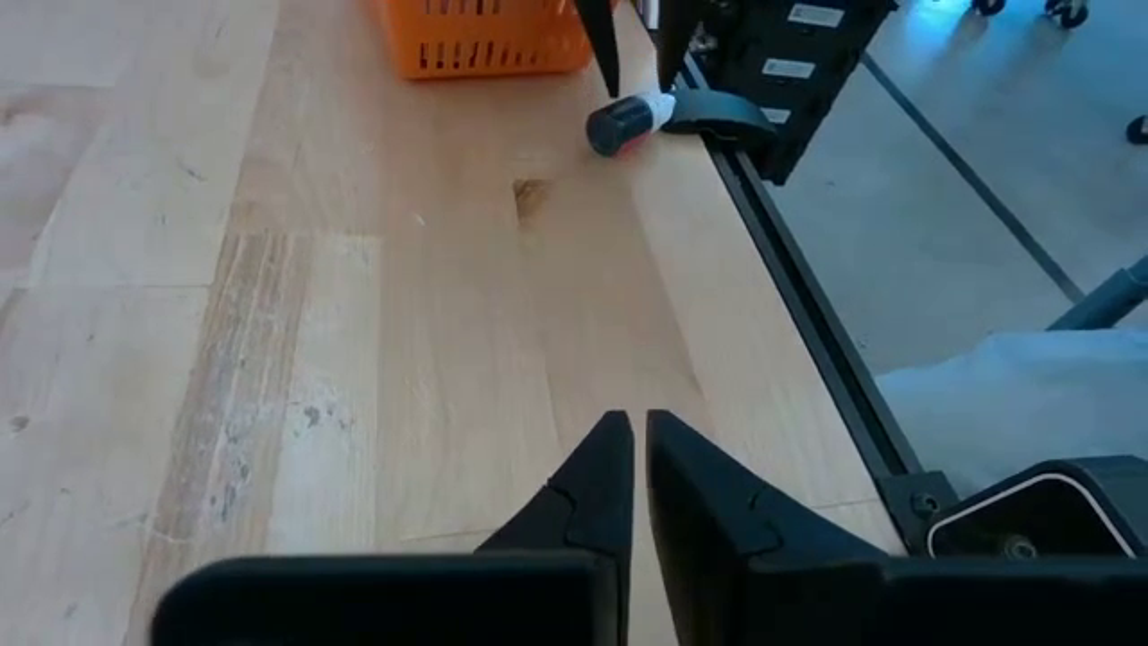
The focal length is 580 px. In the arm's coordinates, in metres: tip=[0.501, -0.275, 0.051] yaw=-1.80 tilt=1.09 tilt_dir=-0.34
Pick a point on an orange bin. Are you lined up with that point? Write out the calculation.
Orange bin: at (452, 36)
Going straight down, the gripper lands at: (577, 532)
Gap right in the picture ≈ -0.062 m
Gap up in the picture ≈ 0.191 m
Picture right, in the arm's axes = (cos(yaw), sin(yaw)) = (cos(-1.80), sin(-1.80)) = (-0.227, -0.974)
Picture up, in the arm's axes = (-sin(yaw), cos(yaw)) = (0.974, -0.227)
Move = gap right · picture right + gap up · picture up = -0.062 · (-0.227, -0.974) + 0.191 · (0.974, -0.227) = (0.200, 0.017) m
Target = tip + move = (0.501, -0.275) + (0.200, 0.017) = (0.701, -0.258) m
Length of the move = √(0.200² + 0.017²) = 0.201 m
Lined up (within 0.02 m)? 0.201 ≥ 0.02, so no
